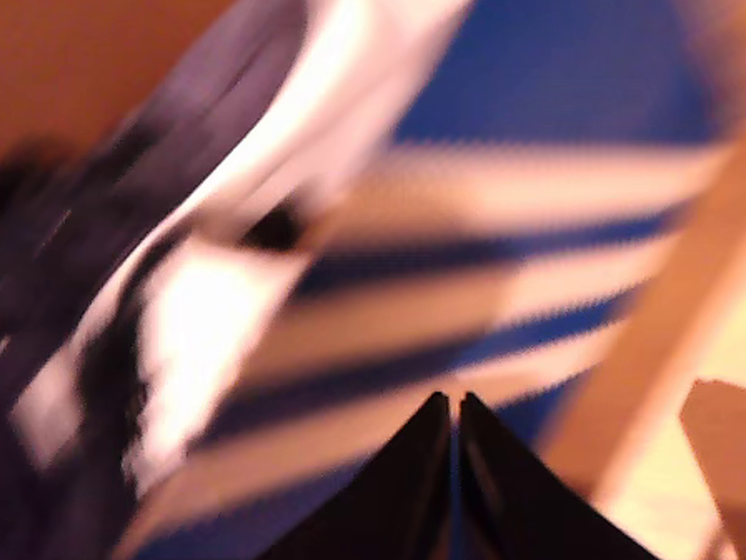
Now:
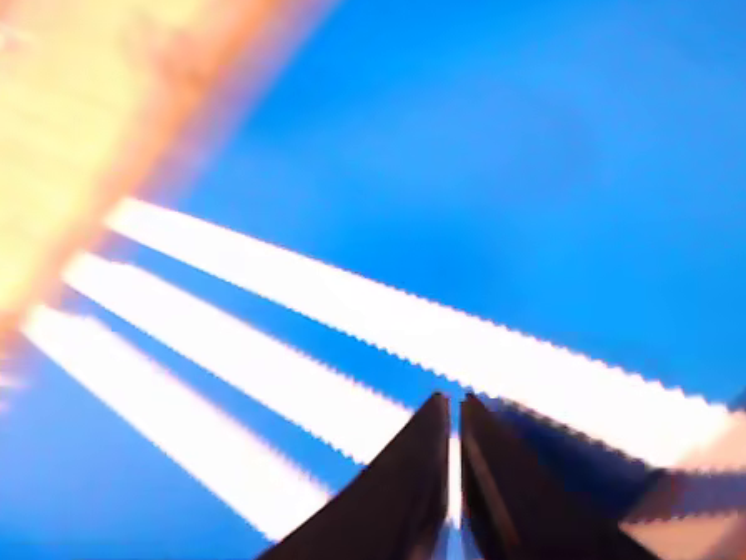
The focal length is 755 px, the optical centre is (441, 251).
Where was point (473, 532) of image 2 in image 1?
on the gripper
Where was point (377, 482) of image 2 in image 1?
on the gripper
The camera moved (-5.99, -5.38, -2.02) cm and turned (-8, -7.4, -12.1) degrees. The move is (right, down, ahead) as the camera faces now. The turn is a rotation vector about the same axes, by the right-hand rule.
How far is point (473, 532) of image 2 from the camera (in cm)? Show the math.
Match in image 1: it moves with the camera, so can't triangulate
Depth by eye ≈ 10.7 cm
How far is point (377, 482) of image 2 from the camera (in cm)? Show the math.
Match in image 1: it moves with the camera, so can't triangulate
Depth by eye ≈ 9.7 cm
